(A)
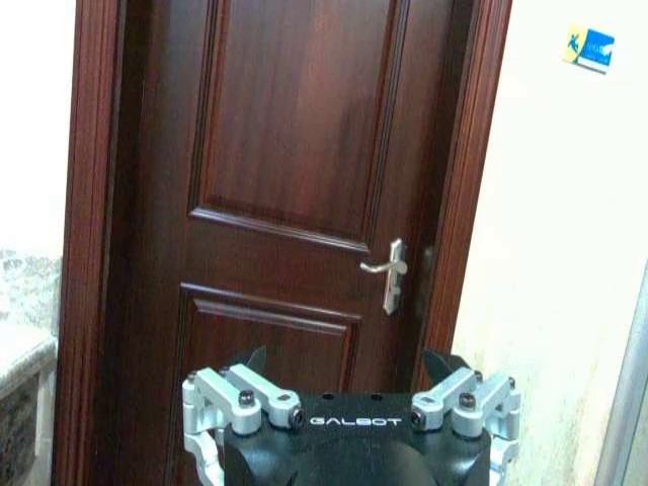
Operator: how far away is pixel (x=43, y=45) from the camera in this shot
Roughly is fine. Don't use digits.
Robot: Sixty centimetres
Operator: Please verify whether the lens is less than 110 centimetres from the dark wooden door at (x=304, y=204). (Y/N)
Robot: Y
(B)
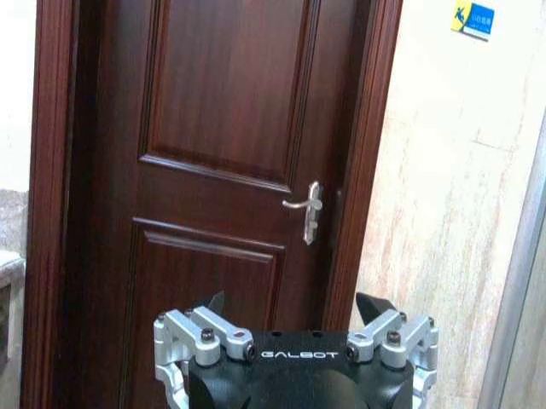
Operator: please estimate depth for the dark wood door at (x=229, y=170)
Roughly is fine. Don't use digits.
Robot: Seventy-eight centimetres
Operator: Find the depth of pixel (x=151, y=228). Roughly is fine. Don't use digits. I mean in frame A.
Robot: Seventy-one centimetres
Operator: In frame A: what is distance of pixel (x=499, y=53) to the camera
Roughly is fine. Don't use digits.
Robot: Sixty-six centimetres
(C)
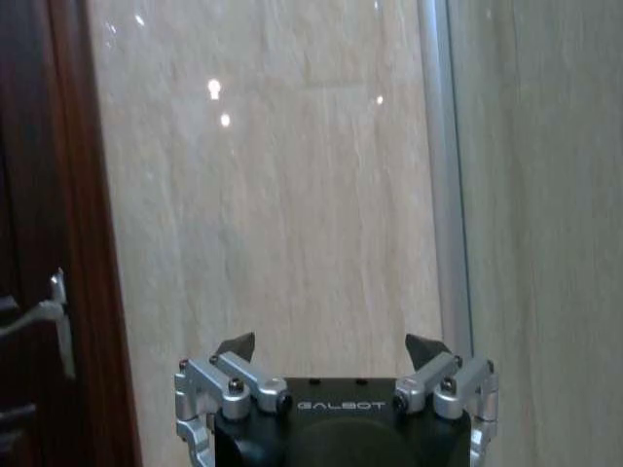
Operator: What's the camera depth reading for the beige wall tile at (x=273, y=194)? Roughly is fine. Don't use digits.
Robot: Forty-seven centimetres
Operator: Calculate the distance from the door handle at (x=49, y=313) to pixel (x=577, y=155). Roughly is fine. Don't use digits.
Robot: Ninety centimetres
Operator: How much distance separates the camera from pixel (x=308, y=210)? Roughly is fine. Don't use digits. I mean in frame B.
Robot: Eighty centimetres
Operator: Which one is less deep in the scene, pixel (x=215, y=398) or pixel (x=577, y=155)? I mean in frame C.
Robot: Pixel (x=215, y=398)
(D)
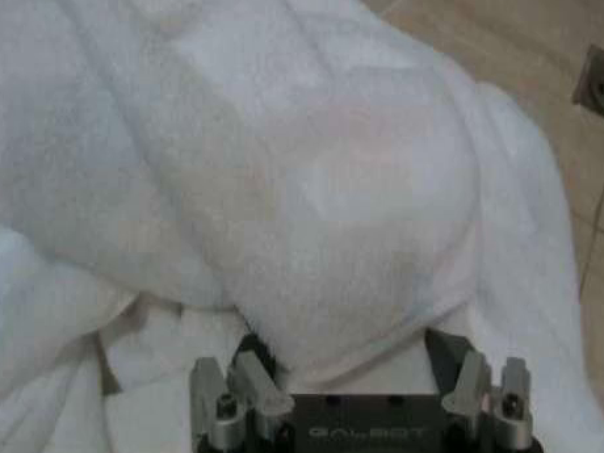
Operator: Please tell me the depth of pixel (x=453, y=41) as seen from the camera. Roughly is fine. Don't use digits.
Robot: Forty-one centimetres
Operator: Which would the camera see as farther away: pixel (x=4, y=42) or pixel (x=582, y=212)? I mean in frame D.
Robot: Pixel (x=582, y=212)
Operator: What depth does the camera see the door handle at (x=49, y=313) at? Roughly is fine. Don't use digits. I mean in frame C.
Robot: Forty-nine centimetres
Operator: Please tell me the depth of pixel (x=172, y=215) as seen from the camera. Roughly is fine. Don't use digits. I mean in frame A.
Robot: Seventy-two centimetres
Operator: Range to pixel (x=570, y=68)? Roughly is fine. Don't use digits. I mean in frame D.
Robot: Thirty-nine centimetres
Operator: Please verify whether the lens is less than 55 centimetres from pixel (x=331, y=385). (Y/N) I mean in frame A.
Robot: N
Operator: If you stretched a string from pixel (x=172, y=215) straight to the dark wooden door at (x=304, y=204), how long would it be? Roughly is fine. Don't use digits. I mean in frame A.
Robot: Twenty-nine centimetres
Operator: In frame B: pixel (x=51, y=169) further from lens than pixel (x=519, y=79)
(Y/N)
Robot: N
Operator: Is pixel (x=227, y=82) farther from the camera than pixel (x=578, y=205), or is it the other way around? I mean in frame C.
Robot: Pixel (x=578, y=205)
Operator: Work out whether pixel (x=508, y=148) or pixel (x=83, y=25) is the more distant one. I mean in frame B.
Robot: Pixel (x=508, y=148)
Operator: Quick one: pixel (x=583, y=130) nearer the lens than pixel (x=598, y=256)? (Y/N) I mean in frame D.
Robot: N
